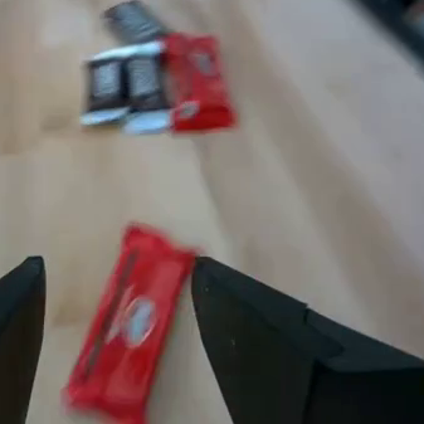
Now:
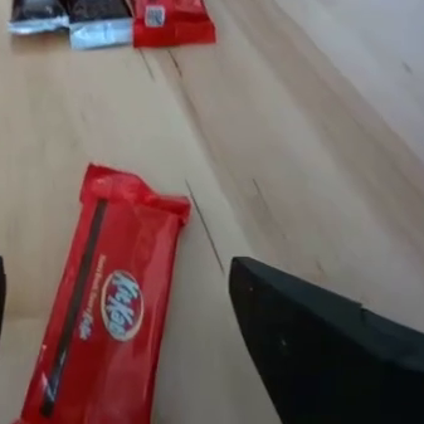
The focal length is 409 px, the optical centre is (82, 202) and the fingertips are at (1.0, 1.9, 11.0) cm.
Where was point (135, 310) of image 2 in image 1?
[147, 325]
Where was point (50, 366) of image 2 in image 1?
[88, 354]
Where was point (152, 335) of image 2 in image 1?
[156, 342]
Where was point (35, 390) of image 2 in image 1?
[78, 368]
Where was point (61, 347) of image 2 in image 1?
[96, 344]
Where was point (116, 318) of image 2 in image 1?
[133, 330]
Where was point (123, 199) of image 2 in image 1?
[149, 250]
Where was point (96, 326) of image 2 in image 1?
[119, 334]
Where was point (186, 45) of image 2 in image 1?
[212, 130]
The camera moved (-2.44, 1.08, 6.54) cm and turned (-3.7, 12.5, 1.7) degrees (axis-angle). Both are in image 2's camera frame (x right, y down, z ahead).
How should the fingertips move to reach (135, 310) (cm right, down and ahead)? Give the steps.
Match in image 1: (147, 325)
Lens distortion: small
Without the rotation = (147, 325) rotated by (3.7, -12.5, -1.7) degrees = (60, 295)
Disparity in x = 60 - 135 = -75 px
Pixels from centre = 60 - 82 = -22 px
Depth = (focal length * move right - pixels from centre * move ahead) / disparity = (409 * (-2.44) - (-22) * 6.54) / (-75) = (-997.96 - (-143.88)) / (-75) = -854.08 / (-75) = 11.4 cm
Right of the camera = (x - centre x) * depth / focal length = (135 - 82) * 11.4 / 409 = 1.5 cm
Down from the camera = (y - centre y) * depth / focal length = (310 - 202) * 11.4 / 409 = 3.0 cm
From the fingertips = (right, down, depth) - fingertips = (1.5, 3.0, 11.4) - (1.0, 1.9, 11.0) = (0.5, 1.1, 0.4) cm
Between the fingers? maybe
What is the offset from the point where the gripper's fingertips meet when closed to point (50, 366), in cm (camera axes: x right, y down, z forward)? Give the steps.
Match in image 1: (88, 354)
Lens distortion: small
Without the rotation = (88, 354) rotated by (3.7, -12.5, -1.7) degrees = (3, 328)
Disparity in x = 3 - 50 = -47 px
Pixels from centre = 3 - 82 = -79 px
Depth = (focal length * move right - pixels from centre * move ahead) / disparity = (409 * (-2.44) - (-79) * 6.54) / (-47) = (-997.96 - (-516.66)) / (-47) = -481.3 / (-47) = 10.2 cm
Right of the camera = (x - centre x) * depth / focal length = (50 - 82) * 10.2 / 409 = -0.8 cm
Down from the camera = (y - centre y) * depth / focal length = (366 - 202) * 10.2 / 409 = 4.1 cm
From the fingertips = (right, down, depth) - fingertips = (-0.8, 4.1, 10.2) - (1.0, 1.9, 11.0) = (-1.8, 2.2, -0.8) cm
Between the fingers? no
